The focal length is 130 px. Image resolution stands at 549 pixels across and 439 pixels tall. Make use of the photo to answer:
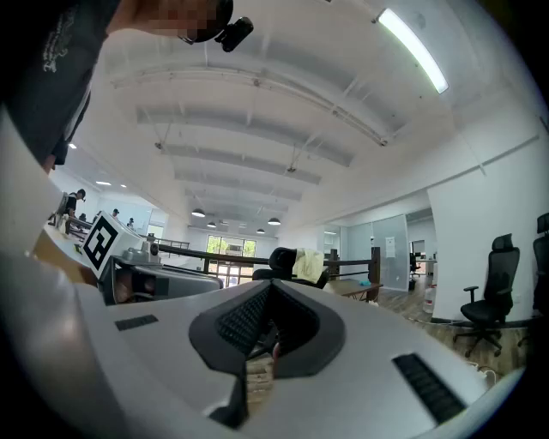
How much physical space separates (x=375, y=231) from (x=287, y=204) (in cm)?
384.9

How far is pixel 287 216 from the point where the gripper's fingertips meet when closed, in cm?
651.7

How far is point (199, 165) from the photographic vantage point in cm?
387.9

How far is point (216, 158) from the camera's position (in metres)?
3.54

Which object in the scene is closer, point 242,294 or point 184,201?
point 242,294

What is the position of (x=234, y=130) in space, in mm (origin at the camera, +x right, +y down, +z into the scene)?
(-886, -1950, 2497)

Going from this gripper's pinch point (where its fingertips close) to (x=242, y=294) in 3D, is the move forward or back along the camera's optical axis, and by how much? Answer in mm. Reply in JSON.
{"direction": "back", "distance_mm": 25}

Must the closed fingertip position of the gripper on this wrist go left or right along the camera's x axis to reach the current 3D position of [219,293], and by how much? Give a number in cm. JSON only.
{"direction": "left", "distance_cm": 3.1}

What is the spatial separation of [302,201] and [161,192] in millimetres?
5816

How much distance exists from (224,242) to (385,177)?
6516 millimetres

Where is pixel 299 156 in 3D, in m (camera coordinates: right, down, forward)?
(0.687, -1.685, 3.296)

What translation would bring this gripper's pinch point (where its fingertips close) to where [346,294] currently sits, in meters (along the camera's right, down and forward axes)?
(0.724, 0.703, 0.972)

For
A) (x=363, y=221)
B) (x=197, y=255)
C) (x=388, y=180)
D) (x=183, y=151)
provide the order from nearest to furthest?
(x=197, y=255), (x=388, y=180), (x=183, y=151), (x=363, y=221)

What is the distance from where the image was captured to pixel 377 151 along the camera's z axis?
2315 mm

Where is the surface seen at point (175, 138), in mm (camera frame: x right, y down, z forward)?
(-2750, -2222, 2741)

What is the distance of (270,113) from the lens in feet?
7.26

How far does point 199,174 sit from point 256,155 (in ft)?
8.14

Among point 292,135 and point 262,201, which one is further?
point 262,201

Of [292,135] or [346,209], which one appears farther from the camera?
[346,209]

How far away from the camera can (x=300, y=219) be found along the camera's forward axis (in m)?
5.48

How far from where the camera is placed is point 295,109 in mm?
2053

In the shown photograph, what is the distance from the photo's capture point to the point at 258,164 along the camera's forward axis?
384.8 cm

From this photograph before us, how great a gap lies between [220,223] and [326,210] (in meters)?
5.05

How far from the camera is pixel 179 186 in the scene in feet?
16.20

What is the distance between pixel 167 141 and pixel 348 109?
14.870 feet

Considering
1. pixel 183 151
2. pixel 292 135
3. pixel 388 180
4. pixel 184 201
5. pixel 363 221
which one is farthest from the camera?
pixel 184 201

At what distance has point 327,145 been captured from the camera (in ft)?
9.18
